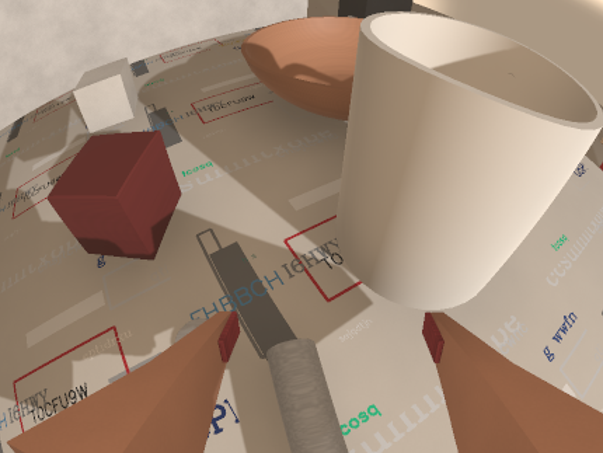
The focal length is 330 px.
Depth aside, aligning with the mug located at (450, 154) needs a move of 1.2 inches to the right and 2.4 inches up.
Depth aside, aligning with the bowl located at (309, 61) needs a move of 0.8 inches to the left and 5.2 inches up.
Depth aside, aligning with the point at (3, 177) needs a move of 11.1 inches to the left and 2.5 inches up.
Depth aside, aligning with the block located at (107, 96) needs a move of 6.7 inches to the left and 4.3 inches up.
Depth aside, aligning with the battery located at (314, 435) needs a move of 0.2 inches to the left and 0.7 inches down.
Depth aside, aligning with the block located at (118, 194) needs a move of 3.2 inches to the left and 1.9 inches up.
To touch the point at (375, 278), the robot must shift its gripper 0.7 inches to the right, 0.3 inches up and 0.9 inches forward.
The lateral and vertical move bringing the gripper in line with the point at (596, 174) is 9.4 inches to the right and 2.0 inches up.
